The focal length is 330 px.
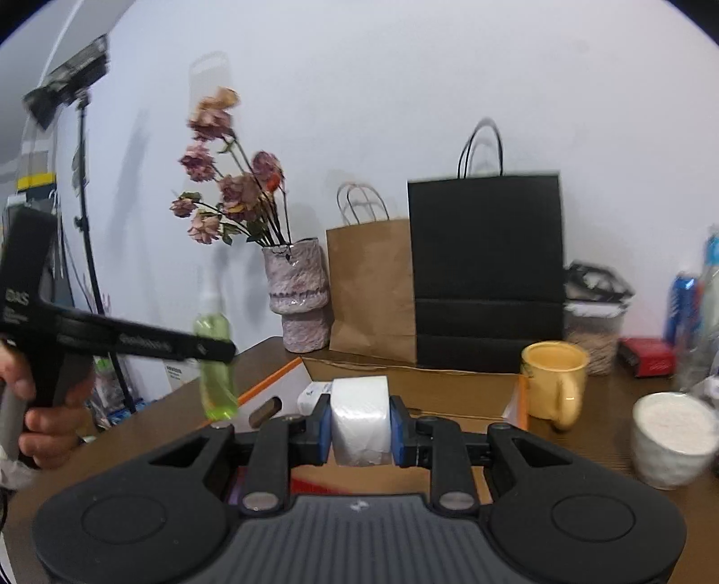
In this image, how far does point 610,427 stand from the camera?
1.099ft

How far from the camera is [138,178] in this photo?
3.431ft

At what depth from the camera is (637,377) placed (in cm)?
41.6

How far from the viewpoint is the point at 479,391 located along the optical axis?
0.411 meters

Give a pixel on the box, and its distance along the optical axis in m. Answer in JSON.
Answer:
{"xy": [427, 395], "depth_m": 0.445}

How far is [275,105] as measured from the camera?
682 mm

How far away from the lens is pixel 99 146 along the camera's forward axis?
3.831 feet

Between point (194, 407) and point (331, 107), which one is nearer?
point (194, 407)

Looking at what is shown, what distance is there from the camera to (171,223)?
1004mm

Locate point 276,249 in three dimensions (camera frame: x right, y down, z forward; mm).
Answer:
(-174, -153, 658)

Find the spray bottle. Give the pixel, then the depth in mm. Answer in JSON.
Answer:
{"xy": [219, 389], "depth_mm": 226}

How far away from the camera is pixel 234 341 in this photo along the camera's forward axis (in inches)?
40.07

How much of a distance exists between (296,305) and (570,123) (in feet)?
2.151

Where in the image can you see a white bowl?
(674, 438)

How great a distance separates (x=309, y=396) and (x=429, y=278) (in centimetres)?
27.4

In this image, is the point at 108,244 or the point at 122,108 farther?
the point at 108,244

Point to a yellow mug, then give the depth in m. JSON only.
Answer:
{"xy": [555, 382], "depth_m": 0.364}

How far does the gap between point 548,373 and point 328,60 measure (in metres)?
0.761

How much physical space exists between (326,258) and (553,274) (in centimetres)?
48.4

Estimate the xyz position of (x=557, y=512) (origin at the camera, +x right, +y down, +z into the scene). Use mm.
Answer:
(36, 35, 47)

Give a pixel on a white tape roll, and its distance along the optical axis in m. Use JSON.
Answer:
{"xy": [361, 420], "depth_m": 0.114}
